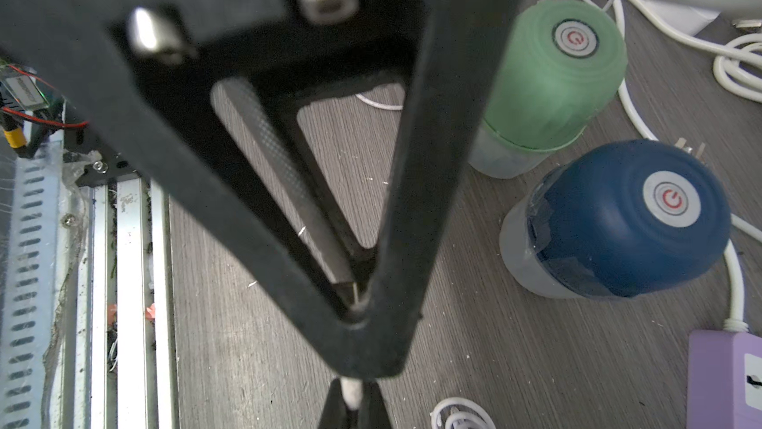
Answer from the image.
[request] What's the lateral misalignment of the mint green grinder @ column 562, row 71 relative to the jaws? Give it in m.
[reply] The arm's lateral step to align the jaws with the mint green grinder @ column 562, row 71 is 0.12 m to the right.
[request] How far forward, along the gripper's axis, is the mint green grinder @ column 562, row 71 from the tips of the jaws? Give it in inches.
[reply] Measured along the approach axis, the fingertips are short of the mint green grinder @ column 562, row 71 by 5 in.
